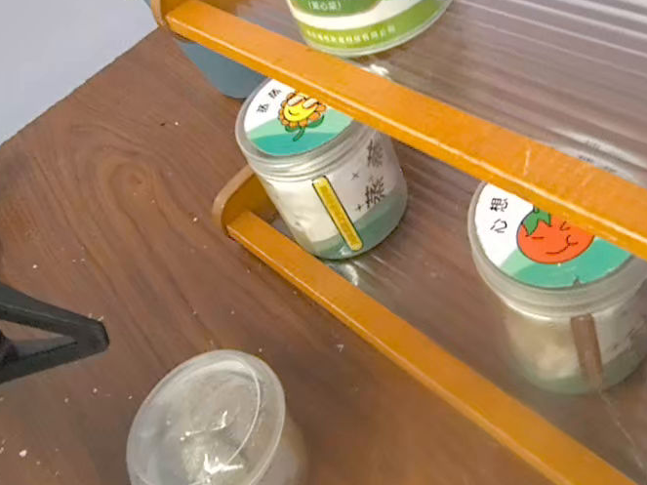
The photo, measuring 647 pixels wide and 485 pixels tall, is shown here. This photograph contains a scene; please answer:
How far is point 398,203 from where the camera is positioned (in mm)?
428

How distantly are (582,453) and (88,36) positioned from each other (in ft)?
2.142

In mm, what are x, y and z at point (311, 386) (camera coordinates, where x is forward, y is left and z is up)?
(404, 4, -81)

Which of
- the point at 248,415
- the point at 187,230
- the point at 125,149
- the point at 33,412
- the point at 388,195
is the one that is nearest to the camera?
the point at 248,415

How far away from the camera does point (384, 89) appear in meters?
0.281

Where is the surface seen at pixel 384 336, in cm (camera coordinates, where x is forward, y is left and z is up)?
(37.8, -3.8, -5.0)

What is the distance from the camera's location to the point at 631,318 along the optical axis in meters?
0.285

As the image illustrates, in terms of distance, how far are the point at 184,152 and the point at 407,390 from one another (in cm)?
30.7

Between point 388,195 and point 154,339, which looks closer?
point 388,195

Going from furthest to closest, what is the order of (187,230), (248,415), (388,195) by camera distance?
1. (187,230)
2. (388,195)
3. (248,415)

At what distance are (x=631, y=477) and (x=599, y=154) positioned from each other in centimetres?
16.1

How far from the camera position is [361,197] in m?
0.398

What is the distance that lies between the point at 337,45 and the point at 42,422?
31.9cm

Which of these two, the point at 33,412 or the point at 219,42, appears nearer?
the point at 219,42

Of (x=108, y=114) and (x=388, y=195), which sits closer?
(x=388, y=195)

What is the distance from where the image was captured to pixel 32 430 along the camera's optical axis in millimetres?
464

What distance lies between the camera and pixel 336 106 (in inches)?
11.46

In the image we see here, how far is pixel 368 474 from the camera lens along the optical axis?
0.360m

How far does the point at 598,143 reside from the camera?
0.230m

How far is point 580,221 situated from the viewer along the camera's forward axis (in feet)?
0.695

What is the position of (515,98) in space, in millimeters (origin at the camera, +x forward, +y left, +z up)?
(259, -80, 55)

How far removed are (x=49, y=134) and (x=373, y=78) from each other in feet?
1.611

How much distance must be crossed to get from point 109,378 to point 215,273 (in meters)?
0.095
